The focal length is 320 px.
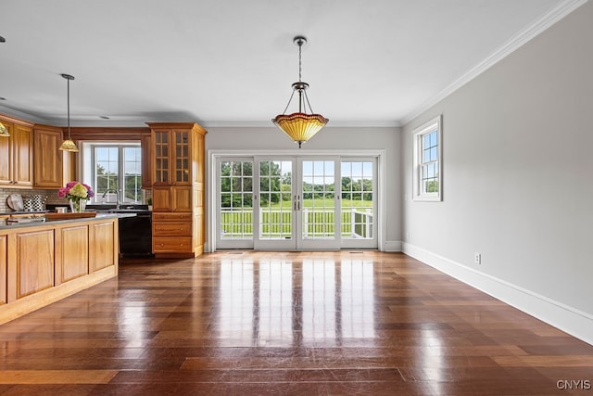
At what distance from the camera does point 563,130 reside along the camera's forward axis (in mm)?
2506

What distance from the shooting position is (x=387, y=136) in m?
6.22

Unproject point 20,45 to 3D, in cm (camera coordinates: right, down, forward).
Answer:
(-272, -150, 312)

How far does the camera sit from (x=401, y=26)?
276 centimetres

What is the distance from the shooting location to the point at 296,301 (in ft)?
10.5

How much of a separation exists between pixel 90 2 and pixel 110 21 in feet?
0.87

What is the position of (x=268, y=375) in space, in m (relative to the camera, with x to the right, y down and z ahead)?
(-0.17, 1.06, 1.88)

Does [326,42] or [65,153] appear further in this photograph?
[65,153]

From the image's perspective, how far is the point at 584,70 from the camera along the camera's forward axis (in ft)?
7.64

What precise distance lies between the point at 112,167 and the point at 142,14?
4.28 m

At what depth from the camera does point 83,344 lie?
228 centimetres

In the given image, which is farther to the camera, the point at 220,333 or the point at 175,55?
the point at 175,55

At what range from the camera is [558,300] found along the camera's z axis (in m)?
2.56

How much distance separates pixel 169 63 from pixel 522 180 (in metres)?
3.82

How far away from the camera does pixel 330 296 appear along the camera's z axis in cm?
337

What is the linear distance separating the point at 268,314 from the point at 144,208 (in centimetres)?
412

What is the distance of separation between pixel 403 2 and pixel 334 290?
2.82 metres

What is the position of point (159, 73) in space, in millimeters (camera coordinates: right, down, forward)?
(-1651, -1500, 3812)

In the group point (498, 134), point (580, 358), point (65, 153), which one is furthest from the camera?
point (65, 153)

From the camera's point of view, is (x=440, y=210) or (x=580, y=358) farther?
(x=440, y=210)

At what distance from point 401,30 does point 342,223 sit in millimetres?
4070

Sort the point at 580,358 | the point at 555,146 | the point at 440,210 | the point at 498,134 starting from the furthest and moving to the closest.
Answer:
the point at 440,210
the point at 498,134
the point at 555,146
the point at 580,358

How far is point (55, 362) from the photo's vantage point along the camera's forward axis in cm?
204
